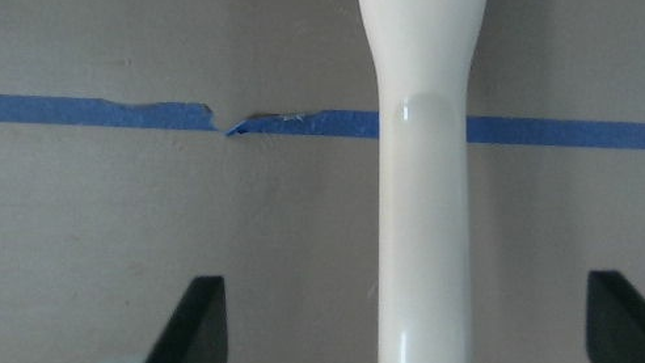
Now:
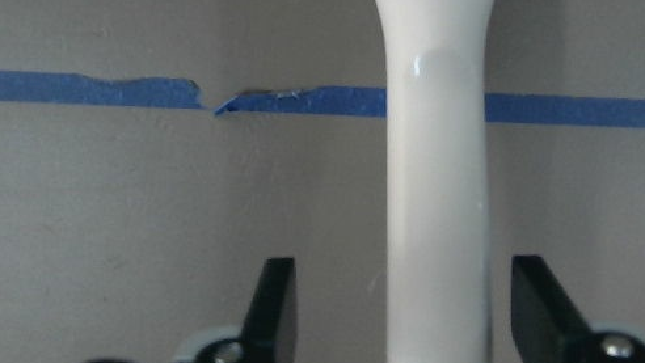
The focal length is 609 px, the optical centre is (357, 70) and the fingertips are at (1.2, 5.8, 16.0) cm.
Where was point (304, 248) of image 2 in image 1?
[308, 258]
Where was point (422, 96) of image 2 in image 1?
[409, 134]
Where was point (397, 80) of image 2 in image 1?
[388, 118]
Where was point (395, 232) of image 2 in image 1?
[385, 253]
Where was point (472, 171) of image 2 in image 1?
[454, 202]
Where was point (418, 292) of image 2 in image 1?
[410, 309]
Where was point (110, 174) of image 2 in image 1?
[132, 190]
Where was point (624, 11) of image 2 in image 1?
[606, 40]
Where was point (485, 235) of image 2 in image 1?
[466, 258]
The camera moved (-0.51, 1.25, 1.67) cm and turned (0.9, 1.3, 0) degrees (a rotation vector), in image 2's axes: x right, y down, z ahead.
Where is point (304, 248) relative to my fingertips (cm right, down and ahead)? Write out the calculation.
In image 1: (308, 258)
Lens distortion: small
Corrected for the turn = (308, 258) rotated by (-0.9, -1.3, 0) degrees = (294, 269)
Shift in y = 269 - 248 = 21 px
Pixels from centre = 269 - 70 = 199 px
Depth = (focal length × move down - pixels from centre × move ahead) / shift = (609 × 1.25 - 199 × 1.67) / 21 = (761.25 - 332.33) / 21 = 428.92 / 21 = 20.4 cm
Right of the camera = (x - centre x) × depth / focal length = (304 - 357) × 20.4 / 609 = -1.8 cm
Down from the camera = (y - centre y) × depth / focal length = (248 - 70) × 20.4 / 609 = 6.0 cm
From the fingertips = (right, down, depth) - fingertips = (-1.8, 6.0, 20.4) - (1.2, 5.8, 16.0) = (-3.0, 0.2, 4.4) cm
Between the fingers? no
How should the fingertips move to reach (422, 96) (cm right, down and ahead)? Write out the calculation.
In image 1: (409, 134)
Lens distortion: small
Corrected for the turn = (409, 134) rotated by (-0.9, -1.3, 0) degrees = (395, 144)
Shift in y = 144 - 96 = 48 px
Pixels from centre = 144 - 70 = 74 px
Depth = (focal length × move down - pixels from centre × move ahead) / shift = (609 × 1.25 - 74 × 1.67) / 48 = (761.25 - 123.58) / 48 = 637.67 / 48 = 13.3 cm
Right of the camera = (x - centre x) × depth / focal length = (422 - 357) × 13.3 / 609 = 1.4 cm
Down from the camera = (y - centre y) × depth / focal length = (96 - 70) × 13.3 / 609 = 0.6 cm
From the fingertips = (right, down, depth) - fingertips = (1.4, 0.6, 13.3) - (1.2, 5.8, 16.0) = (0.2, -5.2, -2.7) cm
Between the fingers? no
